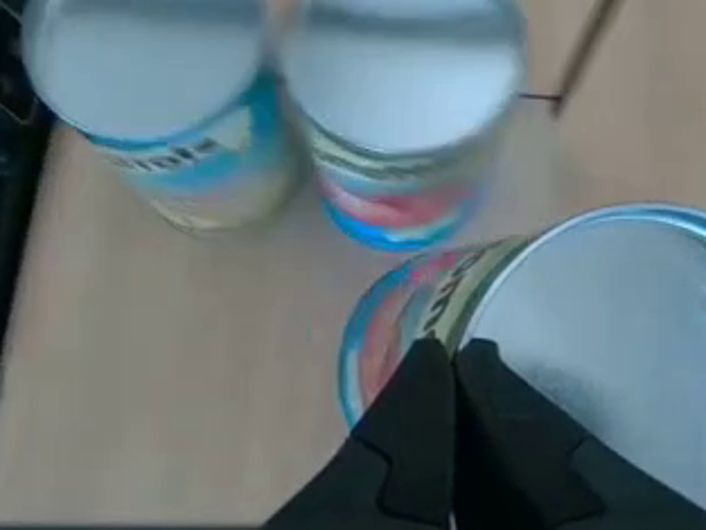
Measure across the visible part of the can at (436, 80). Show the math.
True size ≈ 6.4 cm
Opposite edges: (303, 124), (524, 52)
Size in the image = √((524 - 303)² + (124 - 52)²) = 232 px
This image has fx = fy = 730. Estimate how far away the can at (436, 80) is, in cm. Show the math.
Depth = focal length × true size / size in the image = 730 × 6.4 / 232 = 20.1 cm
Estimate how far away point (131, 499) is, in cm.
26.4
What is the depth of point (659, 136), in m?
0.344
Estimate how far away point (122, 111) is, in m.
0.201
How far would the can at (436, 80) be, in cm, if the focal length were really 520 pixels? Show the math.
Depth = focal length × true size / size in the image = 520 × 6.4 / 232 = 14.3 cm
